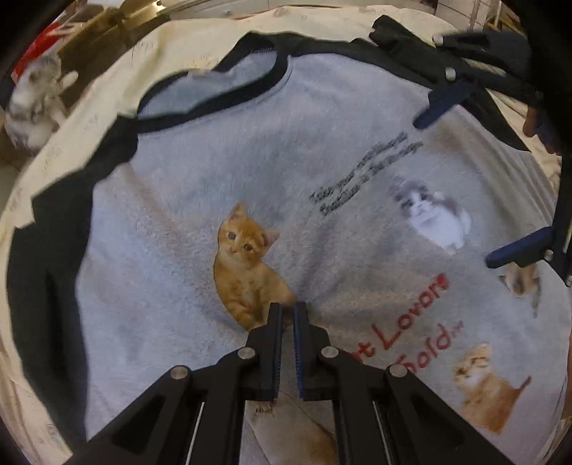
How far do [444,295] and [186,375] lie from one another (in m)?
0.14

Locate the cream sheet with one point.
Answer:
(200, 47)

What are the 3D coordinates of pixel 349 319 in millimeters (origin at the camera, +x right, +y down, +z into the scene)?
(32, 37, 107)

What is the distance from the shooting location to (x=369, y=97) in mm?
152

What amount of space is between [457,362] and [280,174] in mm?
165

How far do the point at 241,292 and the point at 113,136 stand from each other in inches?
8.34

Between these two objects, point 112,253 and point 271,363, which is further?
point 112,253

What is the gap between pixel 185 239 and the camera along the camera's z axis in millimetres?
125

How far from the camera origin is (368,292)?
0.363 feet

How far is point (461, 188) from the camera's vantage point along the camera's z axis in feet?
0.41

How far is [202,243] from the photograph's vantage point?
0.12 meters

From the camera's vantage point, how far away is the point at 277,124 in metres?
0.14

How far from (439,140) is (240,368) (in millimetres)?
210

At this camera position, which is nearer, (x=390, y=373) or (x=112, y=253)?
(x=390, y=373)

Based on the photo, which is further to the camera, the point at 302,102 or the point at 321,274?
the point at 302,102

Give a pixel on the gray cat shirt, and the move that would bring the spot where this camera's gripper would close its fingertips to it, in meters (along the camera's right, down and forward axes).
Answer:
(200,171), offset (-0.060, -0.087, 0.007)

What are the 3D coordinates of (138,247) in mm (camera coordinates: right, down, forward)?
(-99, 0, 124)

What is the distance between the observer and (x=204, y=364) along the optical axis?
0.340 feet

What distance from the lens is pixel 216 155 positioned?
14.0 centimetres
